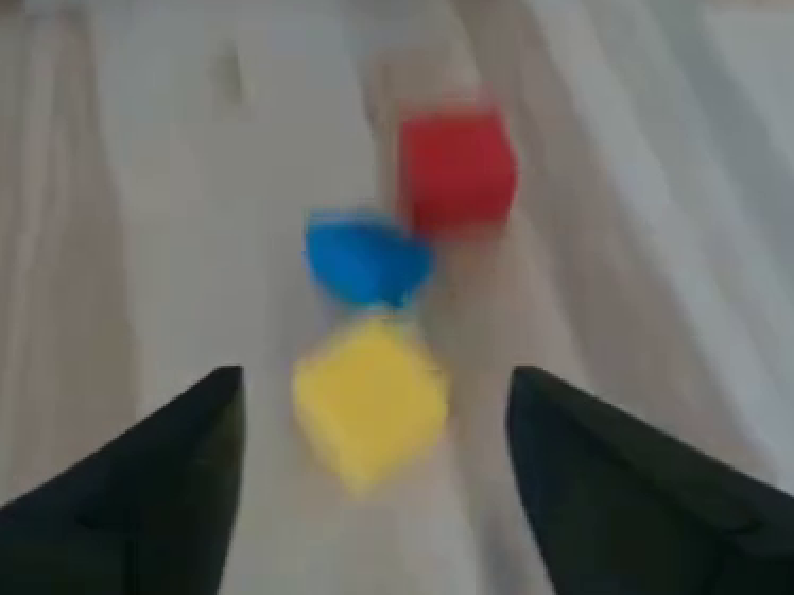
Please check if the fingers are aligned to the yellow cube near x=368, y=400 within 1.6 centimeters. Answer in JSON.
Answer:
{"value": false}
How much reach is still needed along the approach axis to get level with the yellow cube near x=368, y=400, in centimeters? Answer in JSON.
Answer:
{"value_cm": 5.2}
